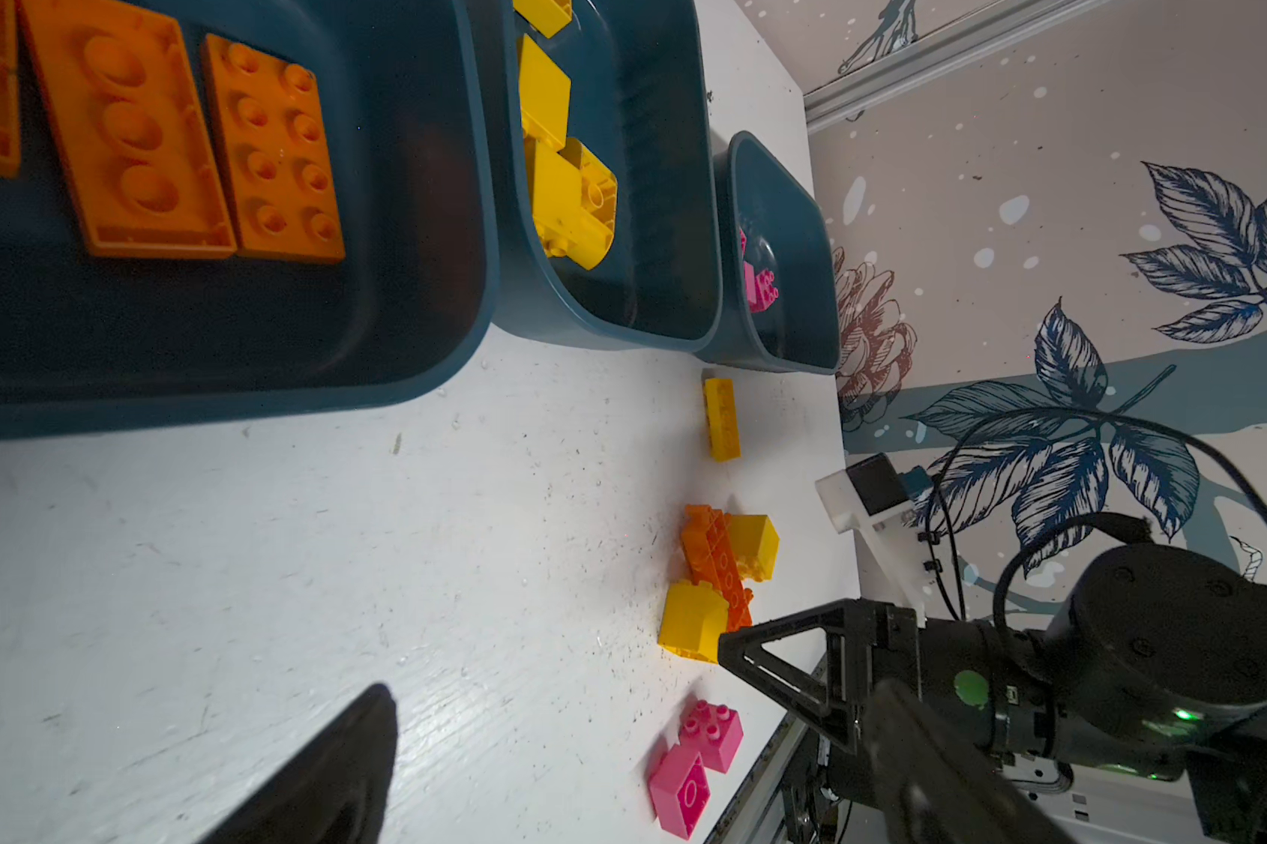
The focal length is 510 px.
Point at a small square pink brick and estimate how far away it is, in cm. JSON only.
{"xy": [711, 731], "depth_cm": 33.6}
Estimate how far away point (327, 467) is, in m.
0.185
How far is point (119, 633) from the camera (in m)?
0.139
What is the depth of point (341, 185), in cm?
19.4
